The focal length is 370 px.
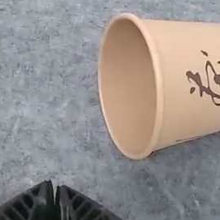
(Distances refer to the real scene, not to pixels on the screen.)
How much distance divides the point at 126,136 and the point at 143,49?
0.048 metres

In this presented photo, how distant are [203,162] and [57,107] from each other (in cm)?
9.1

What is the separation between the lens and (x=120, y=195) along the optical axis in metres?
0.199

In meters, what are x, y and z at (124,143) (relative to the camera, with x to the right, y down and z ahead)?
(0.008, 0.018, 0.201)

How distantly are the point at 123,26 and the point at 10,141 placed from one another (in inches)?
3.55

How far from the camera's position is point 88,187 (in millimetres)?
199

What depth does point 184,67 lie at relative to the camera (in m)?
0.159

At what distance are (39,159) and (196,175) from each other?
89 mm

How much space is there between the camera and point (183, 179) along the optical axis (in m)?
0.207

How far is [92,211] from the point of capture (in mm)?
111

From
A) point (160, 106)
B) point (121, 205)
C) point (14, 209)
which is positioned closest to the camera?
point (14, 209)

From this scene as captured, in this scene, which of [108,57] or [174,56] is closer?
[174,56]

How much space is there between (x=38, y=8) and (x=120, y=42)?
0.085 m

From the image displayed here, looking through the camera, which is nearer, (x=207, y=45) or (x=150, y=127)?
(x=207, y=45)

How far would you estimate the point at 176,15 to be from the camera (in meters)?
0.261

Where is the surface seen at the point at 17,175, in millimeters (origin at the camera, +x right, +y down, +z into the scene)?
(-51, 36, 197)

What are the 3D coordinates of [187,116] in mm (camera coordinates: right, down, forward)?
(34, 3, 164)

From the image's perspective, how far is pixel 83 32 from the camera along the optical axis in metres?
0.247

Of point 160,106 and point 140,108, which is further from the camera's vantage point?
point 140,108

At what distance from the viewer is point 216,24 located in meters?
0.185

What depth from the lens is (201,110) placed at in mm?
166

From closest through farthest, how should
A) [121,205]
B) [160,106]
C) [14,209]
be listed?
[14,209] < [160,106] < [121,205]
